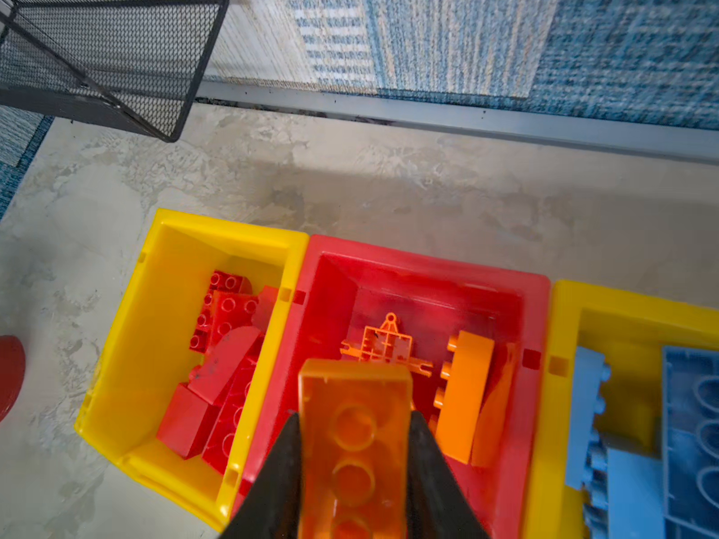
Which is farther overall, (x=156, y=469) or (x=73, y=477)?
(x=73, y=477)

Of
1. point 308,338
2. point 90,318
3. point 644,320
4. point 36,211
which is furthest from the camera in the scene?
point 36,211

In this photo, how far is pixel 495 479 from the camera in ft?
0.416

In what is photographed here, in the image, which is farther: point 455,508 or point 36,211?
point 36,211

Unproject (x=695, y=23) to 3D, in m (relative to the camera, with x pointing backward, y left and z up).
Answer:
(-0.177, -0.191, 0.131)

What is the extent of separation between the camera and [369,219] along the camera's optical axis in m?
0.251

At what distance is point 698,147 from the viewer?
0.219 metres

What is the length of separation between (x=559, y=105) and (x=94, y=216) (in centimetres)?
48.9

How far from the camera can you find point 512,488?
0.121 metres

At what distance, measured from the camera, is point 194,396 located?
219 millimetres

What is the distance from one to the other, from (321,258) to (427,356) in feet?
0.337

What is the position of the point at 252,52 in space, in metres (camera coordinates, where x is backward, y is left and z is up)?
(-0.307, 0.111, 0.209)

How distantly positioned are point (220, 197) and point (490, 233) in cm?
25.5

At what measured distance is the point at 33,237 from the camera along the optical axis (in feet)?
1.205

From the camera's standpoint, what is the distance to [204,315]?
0.793 feet

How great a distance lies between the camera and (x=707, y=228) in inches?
7.52

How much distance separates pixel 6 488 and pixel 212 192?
33.3 cm

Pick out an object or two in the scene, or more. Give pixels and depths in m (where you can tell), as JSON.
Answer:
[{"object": "yellow bins", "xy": [187, 233], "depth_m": 0.216}, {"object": "orange lego", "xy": [355, 448]}]
